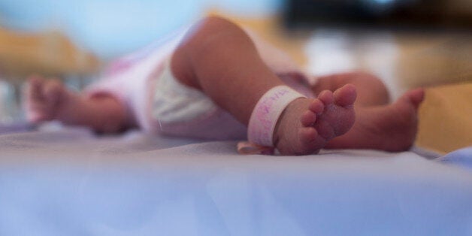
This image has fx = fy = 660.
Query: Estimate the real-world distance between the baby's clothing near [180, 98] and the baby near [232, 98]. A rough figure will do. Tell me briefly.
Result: Straight line: 77 millimeters.
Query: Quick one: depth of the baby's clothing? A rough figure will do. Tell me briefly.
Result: Roughly 477 millimeters.
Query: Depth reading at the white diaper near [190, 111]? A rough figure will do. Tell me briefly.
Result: About 471 millimeters.
